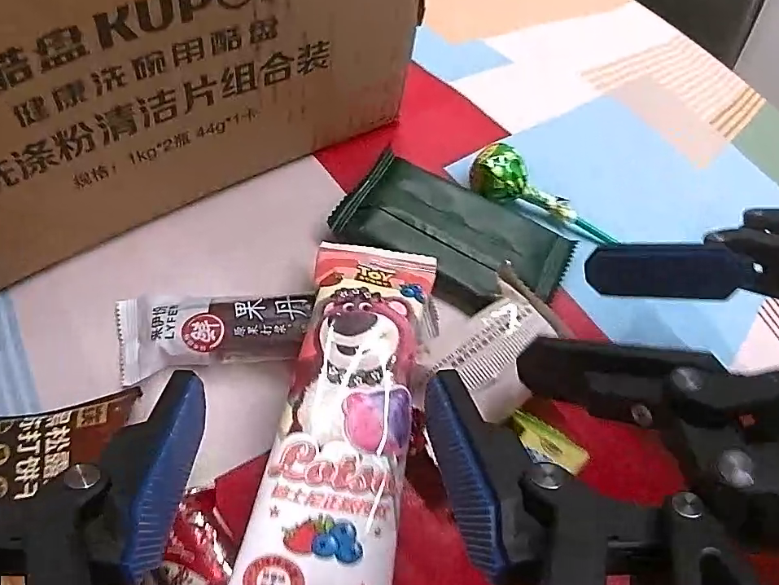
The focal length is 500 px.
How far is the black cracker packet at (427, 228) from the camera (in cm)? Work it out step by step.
Real size ~ 8.8 cm
Endpoints: (352, 191), (553, 292)
Apparent size = sqrt((553 - 352)**2 + (292 - 191)**2) = 225 px
Distance = focal length * real size / apparent size = 500 * 8.8 / 225 = 19.6 cm
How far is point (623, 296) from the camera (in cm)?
14.6
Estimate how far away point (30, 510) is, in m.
0.064
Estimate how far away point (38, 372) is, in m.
0.159
